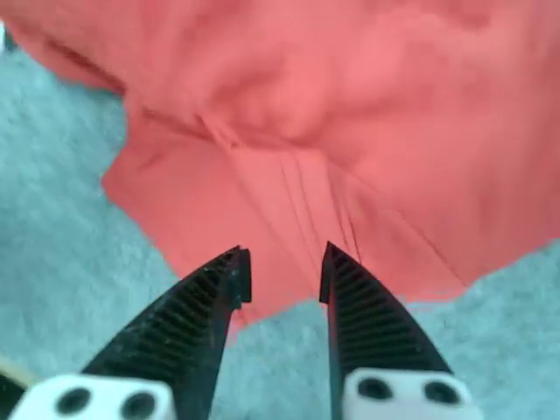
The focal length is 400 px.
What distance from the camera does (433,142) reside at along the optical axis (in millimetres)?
175

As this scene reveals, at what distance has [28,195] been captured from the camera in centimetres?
19.4

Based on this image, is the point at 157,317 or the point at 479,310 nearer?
the point at 157,317

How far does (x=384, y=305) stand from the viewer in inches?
3.95

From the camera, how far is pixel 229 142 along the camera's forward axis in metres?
0.177

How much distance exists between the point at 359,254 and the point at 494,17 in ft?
0.380

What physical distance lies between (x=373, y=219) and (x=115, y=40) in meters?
0.137

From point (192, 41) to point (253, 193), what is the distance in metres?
0.070

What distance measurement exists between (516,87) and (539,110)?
1.6cm

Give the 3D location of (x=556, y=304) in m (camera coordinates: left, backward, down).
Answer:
(-0.150, -0.212, 0.053)

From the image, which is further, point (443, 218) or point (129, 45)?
point (443, 218)

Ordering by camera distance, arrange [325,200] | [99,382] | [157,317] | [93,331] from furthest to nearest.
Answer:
[93,331], [325,200], [157,317], [99,382]

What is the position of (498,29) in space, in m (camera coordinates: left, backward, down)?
(-0.086, -0.154, -0.068)

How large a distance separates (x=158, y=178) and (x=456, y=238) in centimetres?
14.7

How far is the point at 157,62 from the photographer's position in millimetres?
163

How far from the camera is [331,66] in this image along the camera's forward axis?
0.162 metres

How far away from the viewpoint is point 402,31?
6.10 inches

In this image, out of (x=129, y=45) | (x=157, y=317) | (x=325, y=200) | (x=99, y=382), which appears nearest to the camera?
(x=99, y=382)

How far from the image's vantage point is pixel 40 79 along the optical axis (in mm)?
169

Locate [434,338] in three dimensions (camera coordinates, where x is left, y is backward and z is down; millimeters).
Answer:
(-90, -226, 76)

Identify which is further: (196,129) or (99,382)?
(196,129)

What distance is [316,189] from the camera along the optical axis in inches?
7.33

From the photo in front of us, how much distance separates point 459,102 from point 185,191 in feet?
0.418
